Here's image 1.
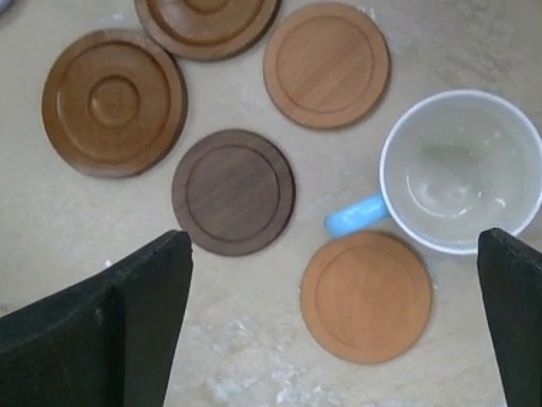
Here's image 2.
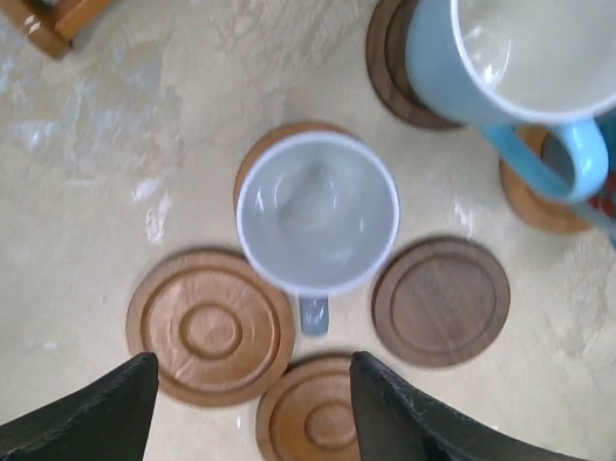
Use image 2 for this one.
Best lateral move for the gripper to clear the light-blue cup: left.
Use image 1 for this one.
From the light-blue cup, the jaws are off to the left as seen in the photo.
